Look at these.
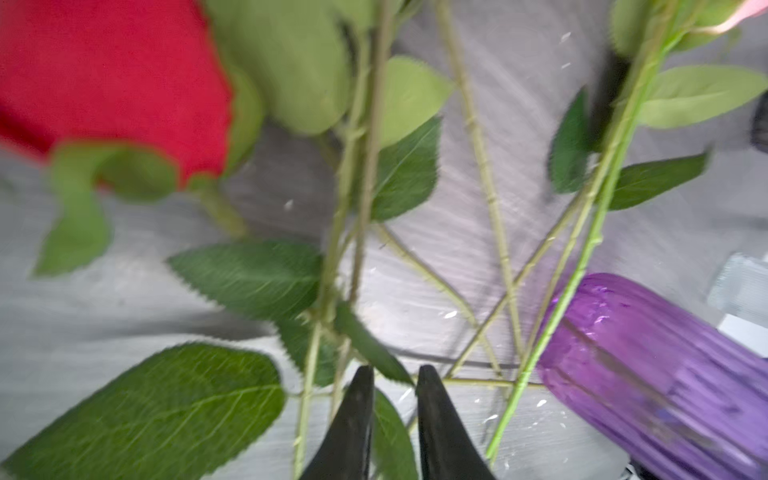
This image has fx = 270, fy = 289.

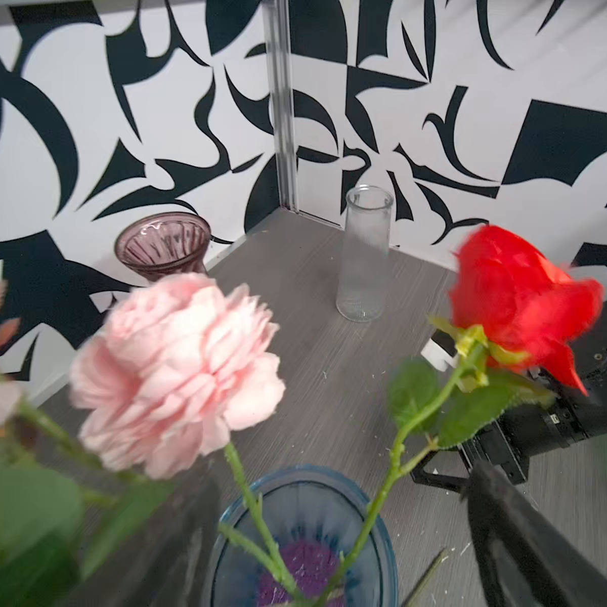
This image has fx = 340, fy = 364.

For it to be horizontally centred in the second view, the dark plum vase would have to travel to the right.
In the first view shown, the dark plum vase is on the right.
